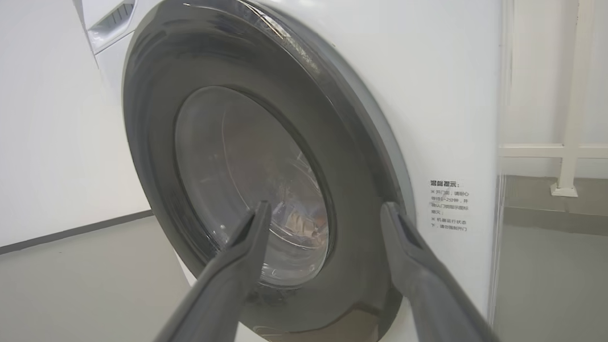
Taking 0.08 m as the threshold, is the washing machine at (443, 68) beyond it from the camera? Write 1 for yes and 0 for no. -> 1
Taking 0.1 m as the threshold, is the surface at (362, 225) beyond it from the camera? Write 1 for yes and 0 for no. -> 1
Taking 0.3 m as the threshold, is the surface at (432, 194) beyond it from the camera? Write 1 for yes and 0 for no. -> 0
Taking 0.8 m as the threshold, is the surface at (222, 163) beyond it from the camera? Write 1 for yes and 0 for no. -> 0
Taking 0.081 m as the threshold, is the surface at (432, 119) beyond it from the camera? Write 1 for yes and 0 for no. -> 1
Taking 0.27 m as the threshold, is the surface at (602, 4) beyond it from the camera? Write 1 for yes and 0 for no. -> 1
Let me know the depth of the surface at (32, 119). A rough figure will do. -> Roughly 1.31 m
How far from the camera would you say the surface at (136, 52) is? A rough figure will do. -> Roughly 0.34 m
